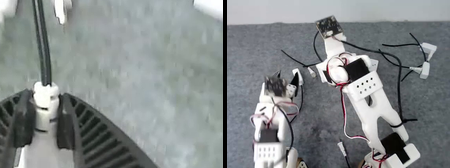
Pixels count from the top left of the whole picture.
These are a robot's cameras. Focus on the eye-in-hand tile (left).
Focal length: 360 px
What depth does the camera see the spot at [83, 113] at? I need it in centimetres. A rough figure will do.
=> Maybe 12 centimetres.
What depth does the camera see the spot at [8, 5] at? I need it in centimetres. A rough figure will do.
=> Maybe 26 centimetres.
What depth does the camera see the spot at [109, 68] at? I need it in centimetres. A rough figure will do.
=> Maybe 29 centimetres.
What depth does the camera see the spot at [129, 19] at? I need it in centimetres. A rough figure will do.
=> Maybe 29 centimetres.
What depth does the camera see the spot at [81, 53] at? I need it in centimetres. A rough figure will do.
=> Maybe 29 centimetres.
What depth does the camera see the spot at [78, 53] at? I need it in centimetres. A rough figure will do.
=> Maybe 29 centimetres.
